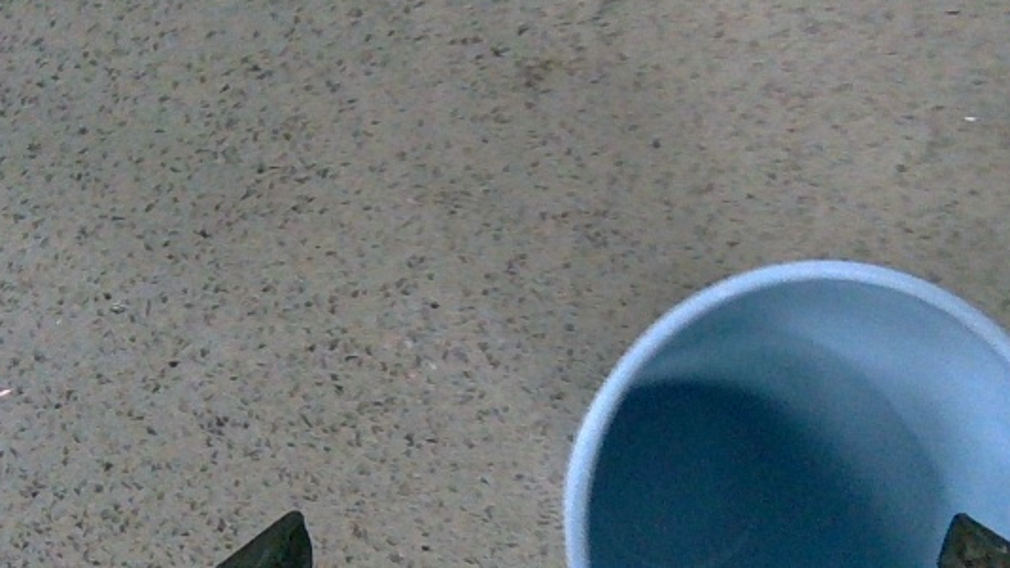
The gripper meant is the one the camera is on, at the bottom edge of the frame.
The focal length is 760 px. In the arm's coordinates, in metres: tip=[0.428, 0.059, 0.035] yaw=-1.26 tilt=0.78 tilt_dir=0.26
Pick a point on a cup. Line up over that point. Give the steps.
Cup: pixel (780, 455)
Going straight down, the gripper lands at: (609, 543)
Offset right in the picture: about 0.062 m
Offset up in the picture: about 0.029 m
Picture right, in the arm's axes = (cos(yaw), sin(yaw)) = (cos(-1.26), sin(-1.26)) = (0.306, -0.952)
Picture up, in the arm's axes = (-sin(yaw), cos(yaw)) = (0.952, 0.306)
Move = offset right * picture right + offset up * picture up = 0.062 * (0.306, -0.952) + 0.029 * (0.952, 0.306) = (0.047, -0.050) m
Target = tip + move = (0.428, 0.059) + (0.047, -0.050) = (0.475, 0.009) m
Length of the move = sqrt(0.047^2 + (-0.050)^2) = 0.069 m
Already lined up (within 0.02 m)? 0.069 >= 0.02, so no
